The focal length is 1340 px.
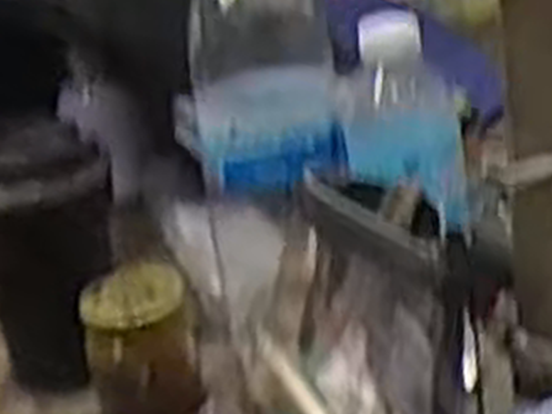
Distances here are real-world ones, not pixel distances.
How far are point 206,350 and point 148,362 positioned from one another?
71 mm

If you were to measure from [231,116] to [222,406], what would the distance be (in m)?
0.17

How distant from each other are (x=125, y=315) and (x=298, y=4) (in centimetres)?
19.3

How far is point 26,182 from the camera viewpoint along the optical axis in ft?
2.51

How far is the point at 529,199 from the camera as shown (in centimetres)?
66.9

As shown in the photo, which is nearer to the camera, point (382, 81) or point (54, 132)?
point (382, 81)

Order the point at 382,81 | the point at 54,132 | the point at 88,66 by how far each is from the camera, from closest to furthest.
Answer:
the point at 382,81
the point at 54,132
the point at 88,66

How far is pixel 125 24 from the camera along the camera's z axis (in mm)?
1008

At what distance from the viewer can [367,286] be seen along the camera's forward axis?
2.102ft

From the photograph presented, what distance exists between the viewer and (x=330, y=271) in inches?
26.12

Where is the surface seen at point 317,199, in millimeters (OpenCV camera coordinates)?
(20, -4, 644)

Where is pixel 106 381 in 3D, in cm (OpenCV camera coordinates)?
(-9.2, 9.5, 76.4)

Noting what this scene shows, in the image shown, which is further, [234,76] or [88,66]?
[88,66]

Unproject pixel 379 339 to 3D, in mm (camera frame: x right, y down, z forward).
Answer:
(49, 62, 638)

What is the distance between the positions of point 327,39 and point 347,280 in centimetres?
14.8

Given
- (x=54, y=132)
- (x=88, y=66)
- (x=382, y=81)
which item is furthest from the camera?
(x=88, y=66)

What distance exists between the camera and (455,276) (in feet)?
1.90

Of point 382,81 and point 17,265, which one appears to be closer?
point 382,81

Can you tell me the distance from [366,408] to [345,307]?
0.173 feet

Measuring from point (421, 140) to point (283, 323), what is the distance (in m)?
0.12

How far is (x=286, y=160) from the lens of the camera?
2.410ft

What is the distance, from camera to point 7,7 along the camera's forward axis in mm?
951

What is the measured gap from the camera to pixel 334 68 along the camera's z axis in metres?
0.74
